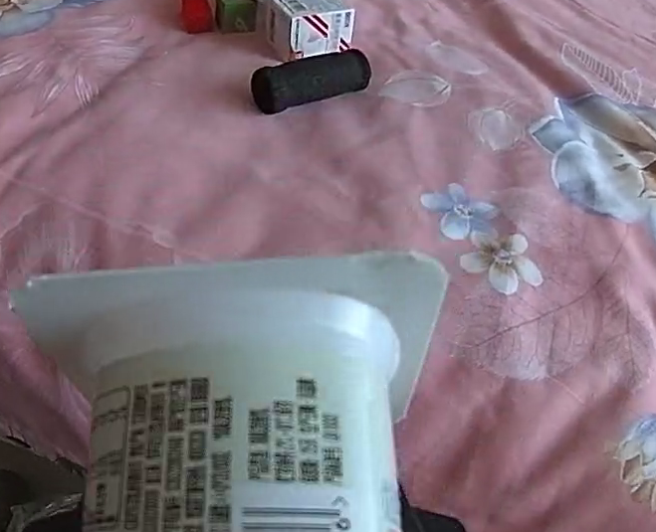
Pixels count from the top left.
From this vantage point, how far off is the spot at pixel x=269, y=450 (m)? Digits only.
0.069
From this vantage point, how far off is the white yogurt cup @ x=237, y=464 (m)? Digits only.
0.068
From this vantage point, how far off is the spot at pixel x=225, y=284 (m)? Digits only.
0.080
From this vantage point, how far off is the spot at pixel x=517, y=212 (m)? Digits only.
0.361
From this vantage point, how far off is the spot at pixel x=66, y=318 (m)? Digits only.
0.080
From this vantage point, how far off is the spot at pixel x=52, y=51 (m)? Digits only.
0.421
